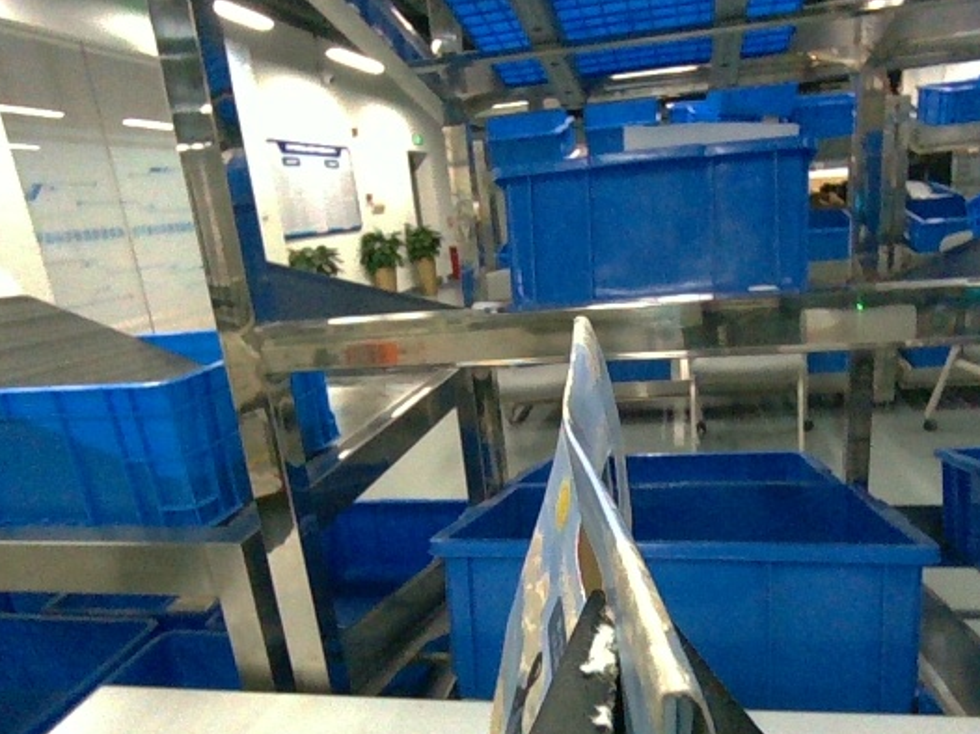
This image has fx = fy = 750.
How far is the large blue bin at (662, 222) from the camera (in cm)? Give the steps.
Actual size ≈ 32.6 cm
Endpoints: (511, 233), (806, 213)
Size in the image = sqrt((806 - 511)^2 + (233 - 213)^2) = 296 px
Distance = focal length * actual size / size in the image = 750 * 32.6 / 296 = 82.6 cm
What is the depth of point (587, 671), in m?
0.078
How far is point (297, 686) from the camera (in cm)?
74.5
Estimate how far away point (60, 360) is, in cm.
95.0
